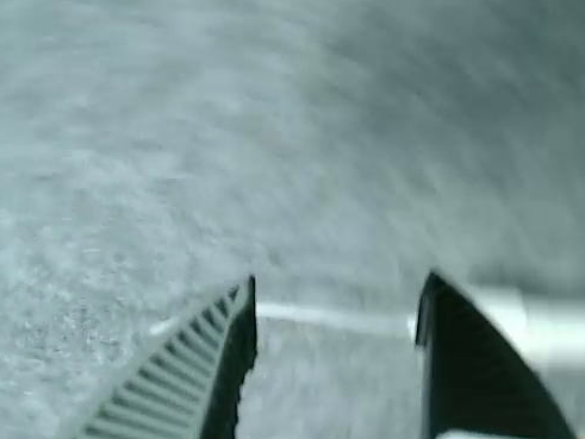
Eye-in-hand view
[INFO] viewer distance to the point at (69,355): 20.4 centimeters
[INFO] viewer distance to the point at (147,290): 19.0 centimeters
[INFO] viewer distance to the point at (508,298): 17.0 centimeters
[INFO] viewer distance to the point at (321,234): 17.3 centimeters
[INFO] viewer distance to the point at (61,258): 19.1 centimeters
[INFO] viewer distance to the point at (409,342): 18.2 centimeters
